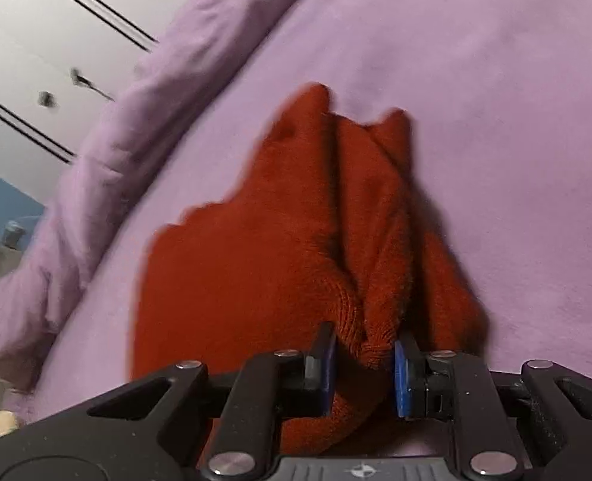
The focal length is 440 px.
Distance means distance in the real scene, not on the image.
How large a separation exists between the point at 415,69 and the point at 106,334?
1.937 feet

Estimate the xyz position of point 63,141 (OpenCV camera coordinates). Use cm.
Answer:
(-131.1, -52.8, 221.0)

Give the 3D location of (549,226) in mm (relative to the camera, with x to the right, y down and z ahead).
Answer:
(93, -5, 147)

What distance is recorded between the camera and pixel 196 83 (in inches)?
29.55

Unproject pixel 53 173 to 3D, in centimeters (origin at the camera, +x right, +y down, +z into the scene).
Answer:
(-143.2, -37.3, 232.2)

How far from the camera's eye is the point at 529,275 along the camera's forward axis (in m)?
0.146

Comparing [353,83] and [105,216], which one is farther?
[105,216]

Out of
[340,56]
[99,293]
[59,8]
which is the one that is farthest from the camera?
[59,8]

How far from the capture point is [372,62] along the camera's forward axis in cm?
33.3

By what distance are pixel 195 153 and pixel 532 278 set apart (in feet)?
1.971

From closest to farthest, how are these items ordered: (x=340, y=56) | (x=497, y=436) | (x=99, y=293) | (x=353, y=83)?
1. (x=497, y=436)
2. (x=353, y=83)
3. (x=340, y=56)
4. (x=99, y=293)

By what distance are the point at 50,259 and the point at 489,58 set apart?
1.080 m

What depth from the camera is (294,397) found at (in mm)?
93

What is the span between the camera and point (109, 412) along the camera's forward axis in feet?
0.246

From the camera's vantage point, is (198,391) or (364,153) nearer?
(198,391)

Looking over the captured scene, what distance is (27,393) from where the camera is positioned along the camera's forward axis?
1.167 metres

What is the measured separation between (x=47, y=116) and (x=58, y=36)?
45.2 centimetres

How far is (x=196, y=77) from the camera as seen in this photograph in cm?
74.1

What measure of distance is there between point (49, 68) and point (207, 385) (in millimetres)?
2425

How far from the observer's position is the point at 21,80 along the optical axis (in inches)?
76.65

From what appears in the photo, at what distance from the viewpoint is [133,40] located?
6.318 feet

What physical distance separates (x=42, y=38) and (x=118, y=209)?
1.605 metres

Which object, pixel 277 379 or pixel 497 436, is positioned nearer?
pixel 497 436
